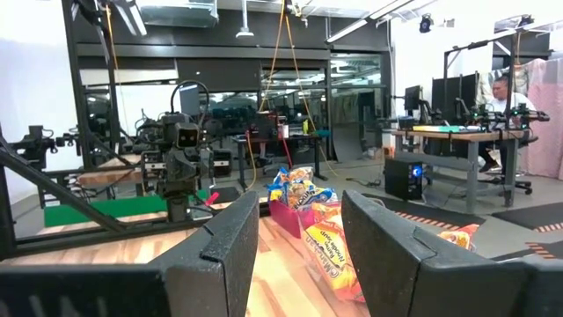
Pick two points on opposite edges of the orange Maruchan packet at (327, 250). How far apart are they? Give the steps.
Real size ≈ 12.4 cm
Edges: (319, 221), (342, 299)
Apparent size = √((342 − 319)² + (299 − 221)²) = 81 px
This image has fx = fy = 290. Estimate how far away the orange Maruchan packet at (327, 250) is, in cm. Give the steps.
Distance = focal length × real size ÷ apparent size = 290 × 12.4 ÷ 81 = 44.4 cm
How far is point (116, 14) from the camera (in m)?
4.142
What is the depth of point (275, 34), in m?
5.126
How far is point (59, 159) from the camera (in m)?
2.137
